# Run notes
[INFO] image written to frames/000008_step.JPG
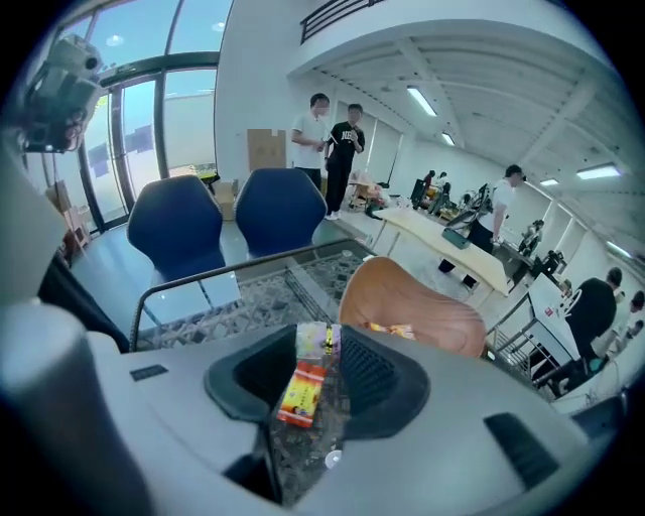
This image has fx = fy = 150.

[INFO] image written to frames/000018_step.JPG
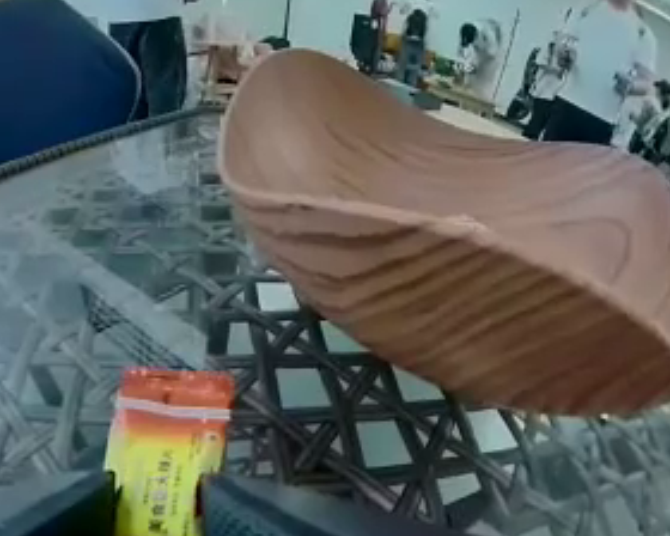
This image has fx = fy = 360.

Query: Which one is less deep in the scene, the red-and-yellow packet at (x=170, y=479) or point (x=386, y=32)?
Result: red-and-yellow packet at (x=170, y=479)
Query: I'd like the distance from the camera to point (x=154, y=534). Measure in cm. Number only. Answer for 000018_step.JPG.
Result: 8.6
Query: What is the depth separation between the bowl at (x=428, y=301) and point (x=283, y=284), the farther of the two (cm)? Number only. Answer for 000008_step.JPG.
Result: 8.4
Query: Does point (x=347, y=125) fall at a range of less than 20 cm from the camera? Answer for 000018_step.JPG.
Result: nope
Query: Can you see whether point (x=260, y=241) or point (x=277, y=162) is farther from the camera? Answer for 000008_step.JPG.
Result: point (x=277, y=162)
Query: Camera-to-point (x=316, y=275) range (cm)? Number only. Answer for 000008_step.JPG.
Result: 37.6
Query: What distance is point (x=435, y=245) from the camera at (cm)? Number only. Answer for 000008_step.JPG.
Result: 109.1
